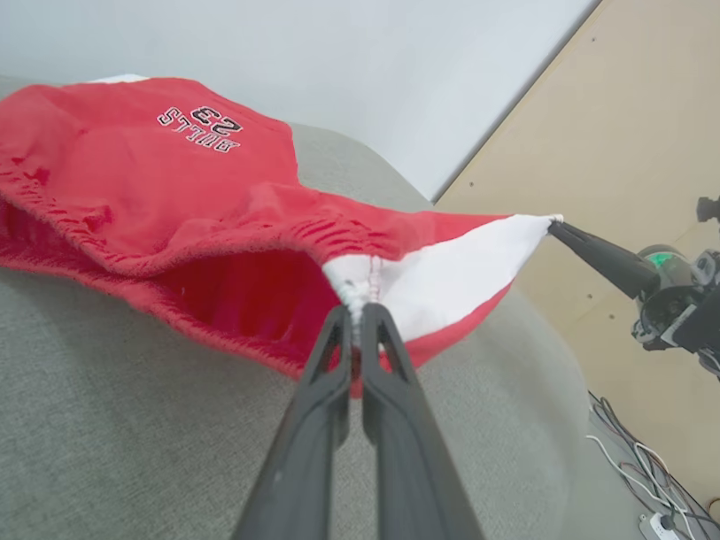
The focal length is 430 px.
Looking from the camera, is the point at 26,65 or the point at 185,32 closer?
the point at 26,65

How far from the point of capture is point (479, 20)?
888 millimetres

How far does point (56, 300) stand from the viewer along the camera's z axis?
7.38 inches

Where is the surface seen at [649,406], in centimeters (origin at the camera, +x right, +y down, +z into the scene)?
(69.5, 32.7, 100.3)

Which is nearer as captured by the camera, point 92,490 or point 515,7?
point 92,490

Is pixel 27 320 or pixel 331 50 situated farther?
pixel 331 50

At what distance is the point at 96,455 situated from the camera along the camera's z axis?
0.150 m

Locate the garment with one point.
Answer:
(138, 190)

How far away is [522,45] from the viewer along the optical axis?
1058mm

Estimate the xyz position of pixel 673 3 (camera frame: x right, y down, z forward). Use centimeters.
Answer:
(62.7, -53.2, 88.8)

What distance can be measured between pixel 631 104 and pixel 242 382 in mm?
1068

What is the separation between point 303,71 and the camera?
679mm

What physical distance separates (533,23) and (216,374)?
1.119 meters

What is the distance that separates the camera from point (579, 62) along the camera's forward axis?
1.003m

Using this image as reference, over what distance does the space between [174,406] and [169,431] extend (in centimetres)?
1.2

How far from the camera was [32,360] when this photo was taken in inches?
6.34

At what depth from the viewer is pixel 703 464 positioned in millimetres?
963

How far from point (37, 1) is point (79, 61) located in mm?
64
